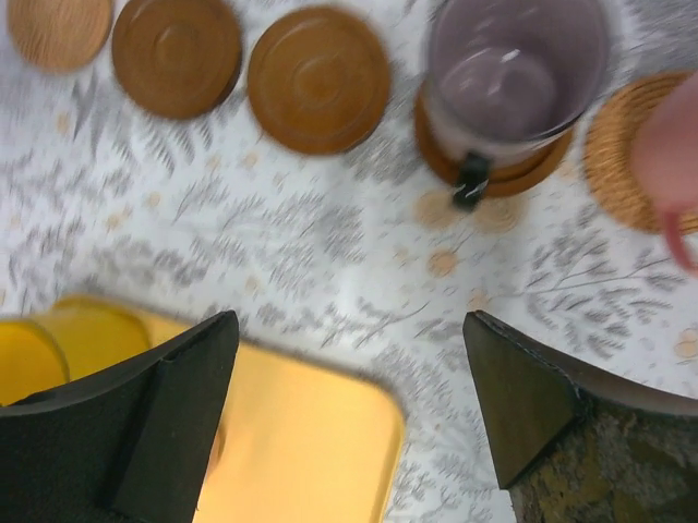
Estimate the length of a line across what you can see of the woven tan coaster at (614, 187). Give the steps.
Actual span ≈ 9.3 cm
Edge pixels: (616, 219), (642, 79)
Apparent span = sqrt((642 - 616)^2 + (219 - 79)^2) = 142 px
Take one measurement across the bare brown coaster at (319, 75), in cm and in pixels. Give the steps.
Actual span ≈ 10.5 cm
Edge pixels: (248, 80), (389, 80)
Apparent span = 389 - 248 = 141 px
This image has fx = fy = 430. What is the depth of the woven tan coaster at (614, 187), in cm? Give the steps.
Distance = focal length * actual span / apparent span = 430 * 9.3 / 142 = 28.2 cm
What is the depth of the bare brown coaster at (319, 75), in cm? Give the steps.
Distance = focal length * actual span / apparent span = 430 * 10.5 / 141 = 32.0 cm
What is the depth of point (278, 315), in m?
0.328
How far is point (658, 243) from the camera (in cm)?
28.1
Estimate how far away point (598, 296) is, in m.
0.289
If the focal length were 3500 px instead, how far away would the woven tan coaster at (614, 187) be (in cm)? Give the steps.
Distance = focal length * actual span / apparent span = 3500 * 9.3 / 142 = 229.2 cm
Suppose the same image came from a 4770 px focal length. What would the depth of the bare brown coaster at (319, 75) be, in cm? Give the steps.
Distance = focal length * actual span / apparent span = 4770 * 10.5 / 141 = 355.2 cm
